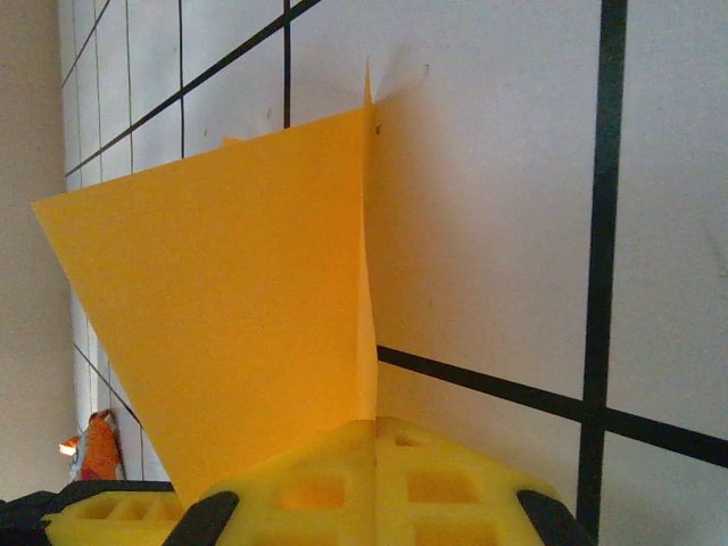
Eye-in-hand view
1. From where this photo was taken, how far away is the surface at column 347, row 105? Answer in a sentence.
Relative to the camera, the surface at column 347, row 105 sits at a depth of 12.2 cm.
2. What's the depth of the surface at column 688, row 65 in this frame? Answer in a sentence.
The z-distance from the camera to the surface at column 688, row 65 is 6.3 cm.
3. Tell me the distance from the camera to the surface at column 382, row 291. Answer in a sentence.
Along the camera's viewing axis, the surface at column 382, row 291 is 11.5 cm out.
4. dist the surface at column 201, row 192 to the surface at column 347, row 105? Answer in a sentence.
As the crow flies, the surface at column 201, row 192 to the surface at column 347, row 105 is 4.6 cm.
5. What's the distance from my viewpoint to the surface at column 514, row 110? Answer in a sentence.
The distance between the lens and the surface at column 514, row 110 is 8.4 cm.
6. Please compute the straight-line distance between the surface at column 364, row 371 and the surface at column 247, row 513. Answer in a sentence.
The surface at column 247, row 513 lies at a distance from the surface at column 364, row 371 of about 6.3 cm.
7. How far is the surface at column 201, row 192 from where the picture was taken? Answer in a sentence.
The distance between the lens and the surface at column 201, row 192 is 12.3 cm.
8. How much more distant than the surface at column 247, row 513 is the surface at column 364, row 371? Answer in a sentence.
Compared with the surface at column 247, row 513, the surface at column 364, row 371 is farther from the lens by 6.1 cm.
